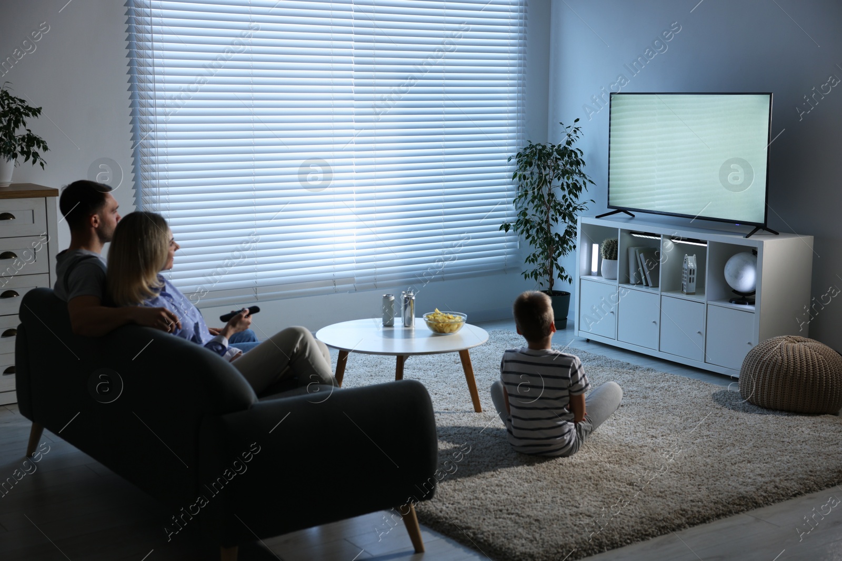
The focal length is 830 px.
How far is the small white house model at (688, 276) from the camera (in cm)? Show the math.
Endpoints: (690, 254), (688, 294)
Real size ≈ 22.7 cm
Apparent size = sqrt((690 - 688)^2 + (294 - 254)^2) = 40 px
Distance = focal length * real size / apparent size = 830 * 22.7 / 40 = 471.0 cm
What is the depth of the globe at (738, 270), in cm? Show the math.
Endpoints: (742, 252), (742, 293)
Real size ≈ 22.2 cm
Apparent size = 293 - 252 = 41 px
Distance = focal length * real size / apparent size = 830 * 22.2 / 41 = 449.4 cm
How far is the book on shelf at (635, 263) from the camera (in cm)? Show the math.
Endpoints: (633, 246), (636, 284)
Real size ≈ 23.2 cm
Apparent size = sqrt((636 - 633)^2 + (284 - 246)^2) = 38 px
Distance = focal length * real size / apparent size = 830 * 23.2 / 38 = 506.7 cm
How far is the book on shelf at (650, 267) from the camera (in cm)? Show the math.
Endpoints: (649, 247), (649, 286)
Real size ≈ 23.9 cm
Apparent size = 286 - 247 = 39 px
Distance = focal length * real size / apparent size = 830 * 23.9 / 39 = 508.6 cm
